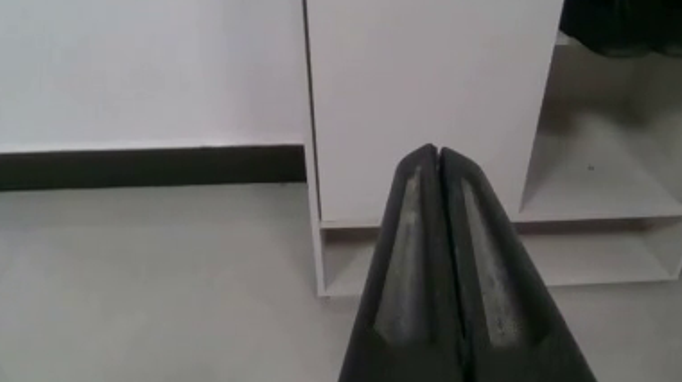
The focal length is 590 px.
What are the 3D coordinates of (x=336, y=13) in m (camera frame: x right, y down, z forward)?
(-0.003, -0.181, 0.593)

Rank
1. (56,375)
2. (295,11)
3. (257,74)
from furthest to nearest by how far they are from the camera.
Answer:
1. (257,74)
2. (56,375)
3. (295,11)

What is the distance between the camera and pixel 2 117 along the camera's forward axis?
41.54 inches

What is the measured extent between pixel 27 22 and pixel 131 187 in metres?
0.34

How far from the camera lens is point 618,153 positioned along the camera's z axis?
3.097 ft

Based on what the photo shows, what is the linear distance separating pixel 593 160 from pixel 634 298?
0.24m

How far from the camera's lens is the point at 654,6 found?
74.3 cm

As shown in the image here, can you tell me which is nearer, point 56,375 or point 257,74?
point 56,375

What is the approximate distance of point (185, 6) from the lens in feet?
3.07

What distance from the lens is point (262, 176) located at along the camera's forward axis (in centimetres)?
115.2

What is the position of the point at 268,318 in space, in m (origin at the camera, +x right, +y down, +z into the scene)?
(-0.109, 0.196, 0.905)

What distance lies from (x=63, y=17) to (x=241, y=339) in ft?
1.89

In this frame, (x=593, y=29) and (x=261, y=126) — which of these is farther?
(x=261, y=126)

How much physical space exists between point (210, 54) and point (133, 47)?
0.12 metres

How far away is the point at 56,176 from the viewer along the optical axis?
1.13m

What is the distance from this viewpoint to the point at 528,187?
2.839ft

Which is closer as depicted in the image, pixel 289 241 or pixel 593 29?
pixel 593 29

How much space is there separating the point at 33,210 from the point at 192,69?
409 mm

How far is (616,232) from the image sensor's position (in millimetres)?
989

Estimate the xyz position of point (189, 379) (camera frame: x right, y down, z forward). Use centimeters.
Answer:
(-20.9, 26.2, 82.5)

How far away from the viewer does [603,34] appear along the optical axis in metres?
0.69

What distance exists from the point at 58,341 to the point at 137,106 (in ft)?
1.35

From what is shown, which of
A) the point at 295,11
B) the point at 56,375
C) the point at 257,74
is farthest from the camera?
the point at 257,74
